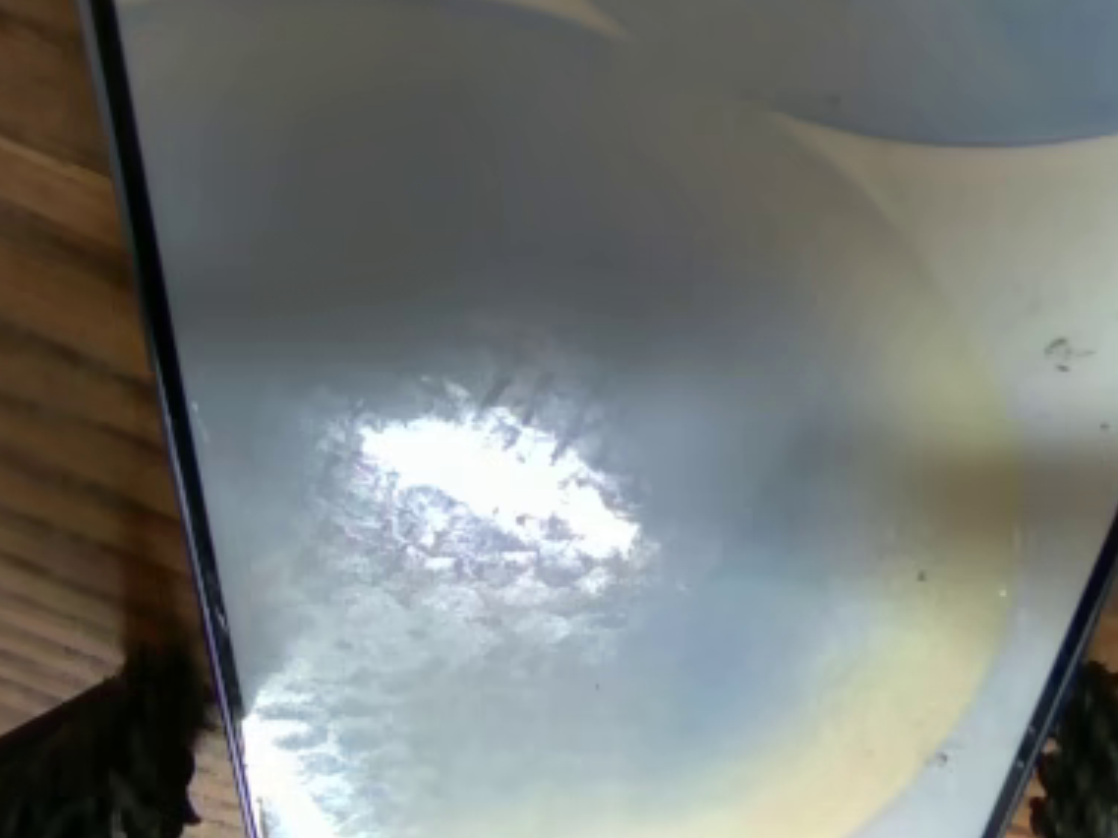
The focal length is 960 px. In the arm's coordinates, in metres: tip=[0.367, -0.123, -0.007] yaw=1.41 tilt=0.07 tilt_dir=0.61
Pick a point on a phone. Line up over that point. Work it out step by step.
Phone: pixel (697, 181)
Spot straight below the gripper: (621, 723)
Offset right in the image ≈ 0.005 m
Offset up in the image ≈ 0.056 m
Image right, in the arm's axes = (cos(yaw), sin(yaw)) = (cos(1.41), sin(1.41)) = (0.160, 0.987)
Image up, in the arm's axes = (-sin(yaw), cos(yaw)) = (-0.987, 0.160)
Move = offset right * image right + offset up * image up = 0.005 * (0.160, 0.987) + 0.056 * (-0.987, 0.160) = (-0.054, 0.014) m
New position = tip + move = (0.367, -0.123) + (-0.054, 0.014) = (0.313, -0.109) m
Distance to move = sqrt((-0.054)^2 + 0.014^2) = 0.056 m
Lined up before the move (within 0.02 m)? 0.056 >= 0.02, so no
